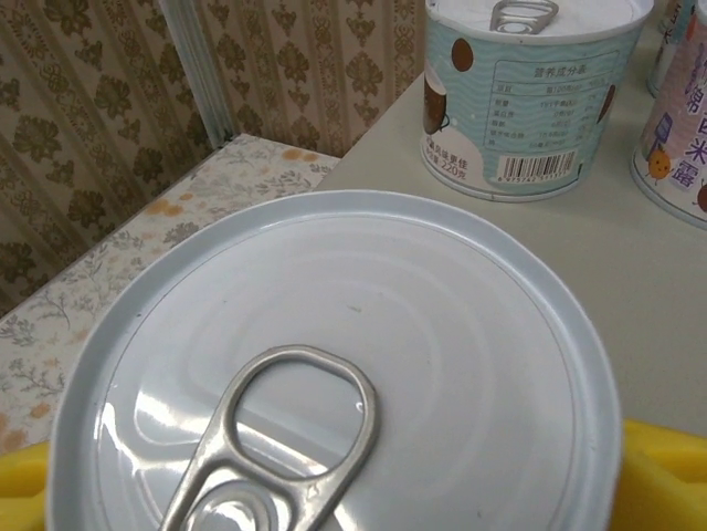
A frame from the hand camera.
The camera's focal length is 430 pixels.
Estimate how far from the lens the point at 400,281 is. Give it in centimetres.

7.0

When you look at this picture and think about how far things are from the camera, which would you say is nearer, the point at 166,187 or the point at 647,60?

point at 647,60

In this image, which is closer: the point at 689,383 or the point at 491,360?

point at 491,360

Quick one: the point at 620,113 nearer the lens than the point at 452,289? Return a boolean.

false

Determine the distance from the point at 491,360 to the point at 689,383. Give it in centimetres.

9.2

